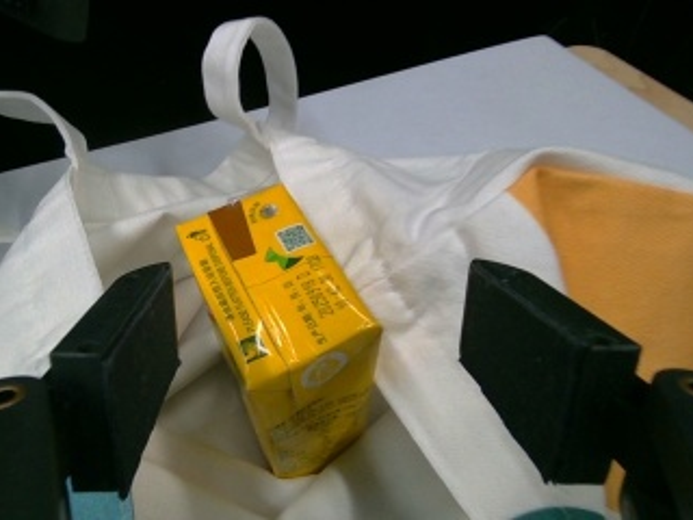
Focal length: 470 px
(1) Give me the depth of the yellow carton near (282, 326). Answer in inches.
Solution: Approximately 5.0 inches
(2) I'm about to grab the yellow carton near (282, 326). How wide is it? Answer in inches.
Solution: Approximately 1.5 inches
(3) Whats the length of the yellow carton near (282, 326)
Answer in inches.
Solution: Approximately 3.9 inches
